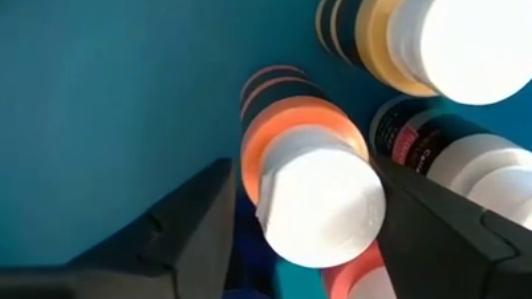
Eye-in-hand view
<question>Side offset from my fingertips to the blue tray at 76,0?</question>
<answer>Left by 8.9 cm.</answer>
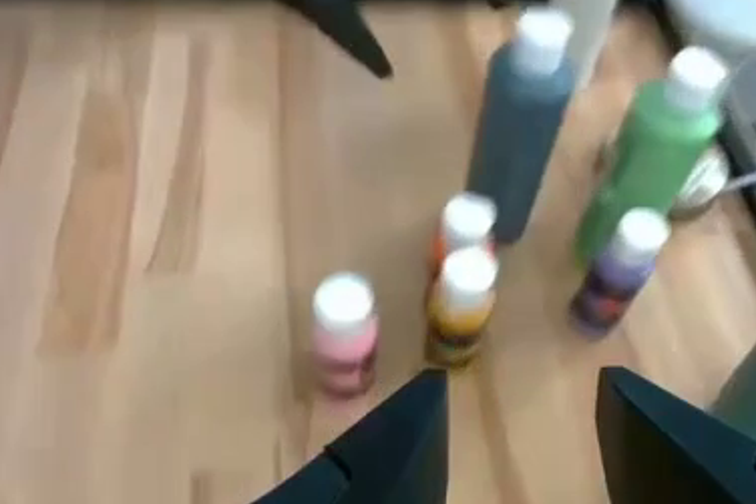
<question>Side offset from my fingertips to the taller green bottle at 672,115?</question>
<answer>Right by 9.5 cm.</answer>
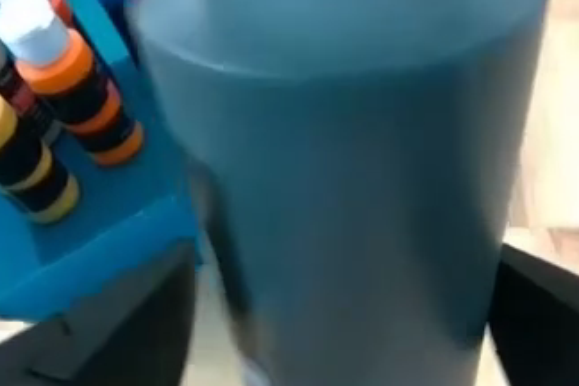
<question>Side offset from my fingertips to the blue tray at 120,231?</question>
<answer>Left by 7.5 cm.</answer>
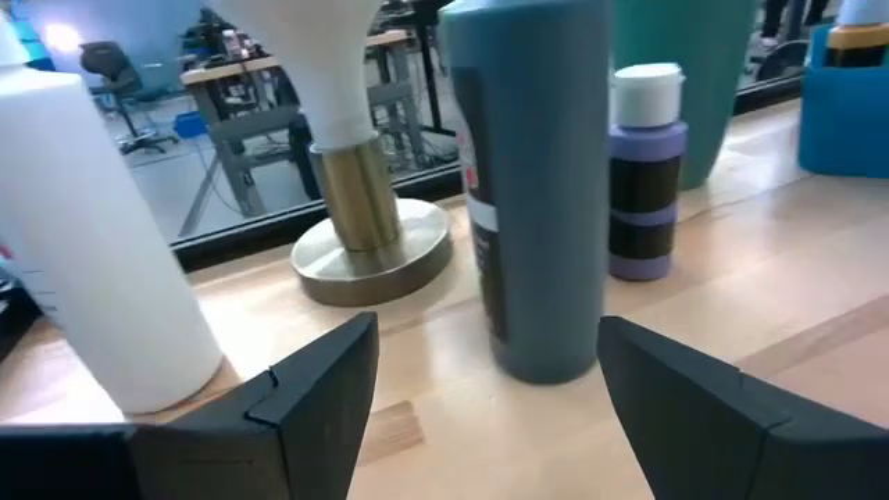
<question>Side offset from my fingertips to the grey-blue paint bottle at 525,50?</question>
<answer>Right by 1.0 cm.</answer>
